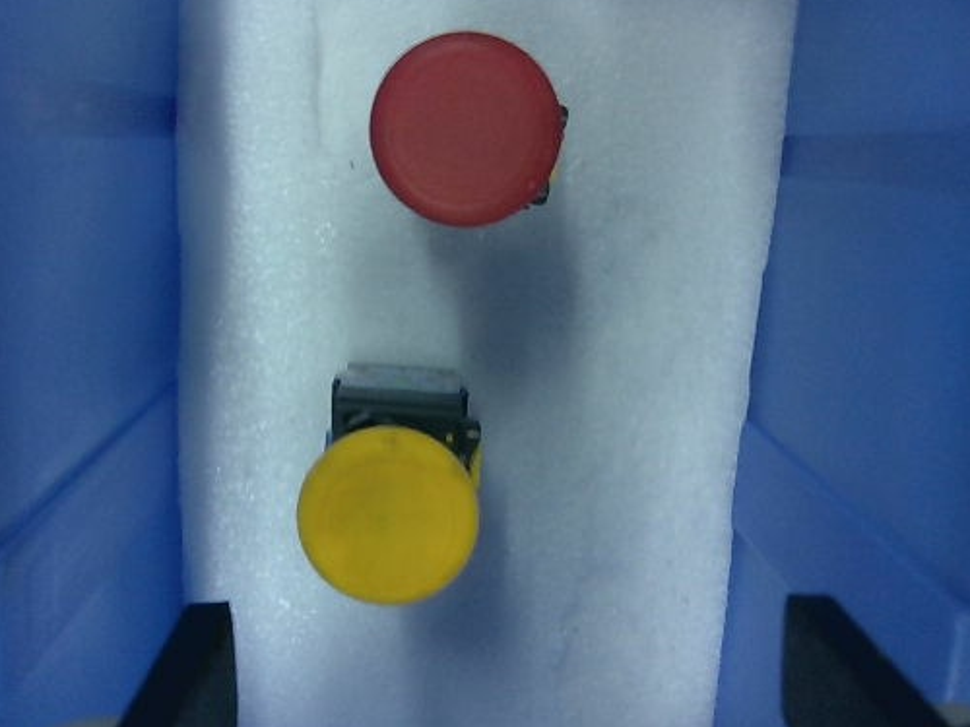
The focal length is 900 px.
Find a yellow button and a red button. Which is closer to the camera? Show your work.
Yellow button: pixel (390, 514), depth ≈ 19.5 cm
Red button: pixel (464, 126), depth ≈ 17.5 cm
Compare the depths: 17.5 < 19.5
Closer to the camera: red button
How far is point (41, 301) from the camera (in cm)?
17.6
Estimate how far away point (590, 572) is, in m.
0.263
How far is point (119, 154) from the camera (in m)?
0.209
